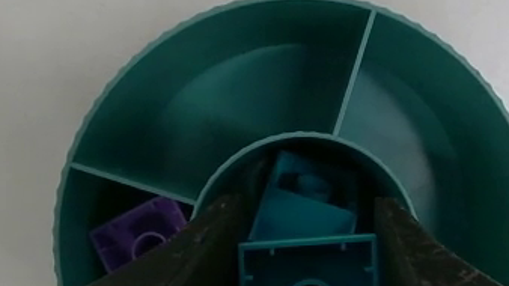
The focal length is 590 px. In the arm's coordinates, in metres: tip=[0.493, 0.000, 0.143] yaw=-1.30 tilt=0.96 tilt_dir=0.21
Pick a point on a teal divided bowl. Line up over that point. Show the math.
Teal divided bowl: at (316, 73)
Where the gripper would land: (305, 209)
Error right in the image: about 0.008 m
Error up in the image: about 0.052 m
Image right, in the arm's axes = (cos(yaw), sin(yaw)) = (cos(-1.30), sin(-1.30)) = (0.267, -0.964)
Image up, in the arm's axes = (-sin(yaw), cos(yaw)) = (0.964, 0.267)
Move = error right * image right + error up * image up = 0.008 * (0.267, -0.964) + 0.052 * (0.964, 0.267) = (0.052, 0.006) m
New position = tip + move = (0.493, 0.000) + (0.052, 0.006) = (0.545, 0.006) m
Length of the move = sqrt(0.052^2 + 0.006^2) = 0.052 m
Lined up before moving (within 0.02 m)? 0.052 >= 0.02, so no
